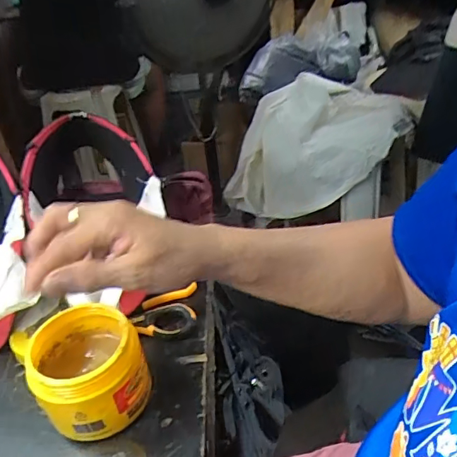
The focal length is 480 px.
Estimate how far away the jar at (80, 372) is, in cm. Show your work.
Endpoints: (87, 304), (87, 441)
Actual span ≈ 12.4 cm
Span in pixels = 441 - 304 = 137 px
Distance = focal length × actual span / span in pixels = 480 × 12.4 / 137 = 43.4 cm
